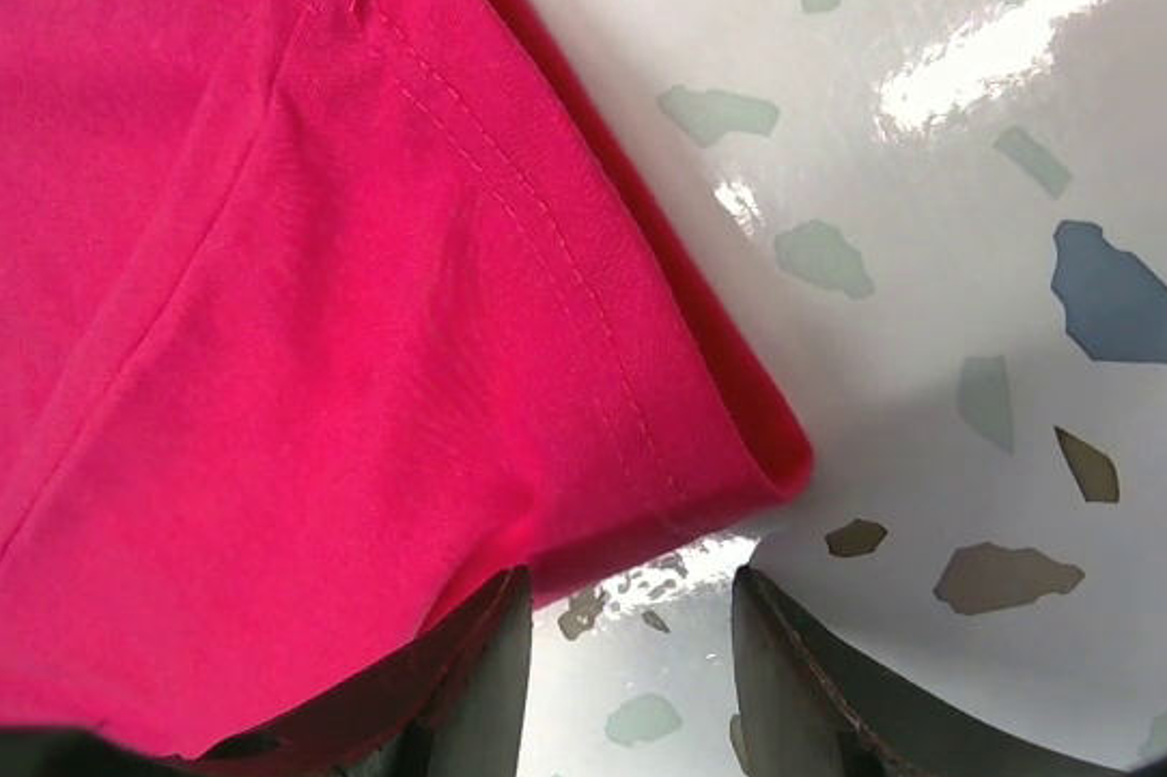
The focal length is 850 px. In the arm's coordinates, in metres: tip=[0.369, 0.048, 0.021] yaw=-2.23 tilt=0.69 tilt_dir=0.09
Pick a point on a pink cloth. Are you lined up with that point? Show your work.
Pink cloth: pixel (315, 336)
Going straight down, the gripper lands at: (653, 570)
Offset right in the picture ≈ -0.075 m
Offset up in the picture ≈ 0.037 m
Picture right, in the arm's axes = (cos(yaw), sin(yaw)) = (cos(-2.23), sin(-2.23)) = (-0.612, -0.790)
Picture up, in the arm's axes = (-sin(yaw), cos(yaw)) = (0.790, -0.612)
Move = offset right × picture right + offset up × picture up = -0.075 × (-0.612, -0.790) + 0.037 × (0.790, -0.612) = (0.075, 0.037) m
Goal = tip + move = (0.369, 0.048) + (0.075, 0.037) = (0.444, 0.085) m
Length of the move = √(0.075² + 0.037²) = 0.084 m
Lined up (within 0.02 m)? 0.084 ≥ 0.02, so no
